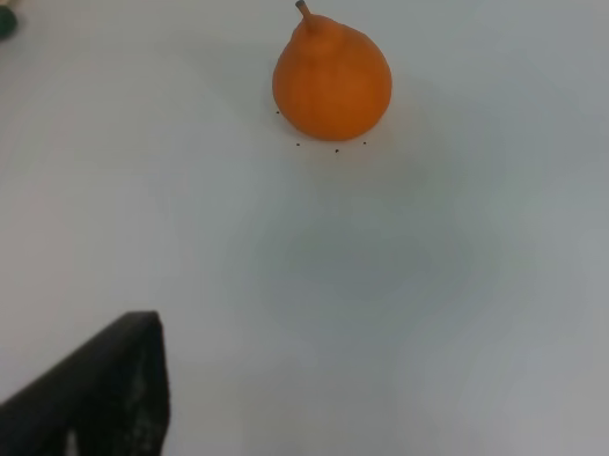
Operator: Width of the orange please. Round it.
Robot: Approx. 8 cm
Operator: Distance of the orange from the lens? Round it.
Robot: Approx. 45 cm
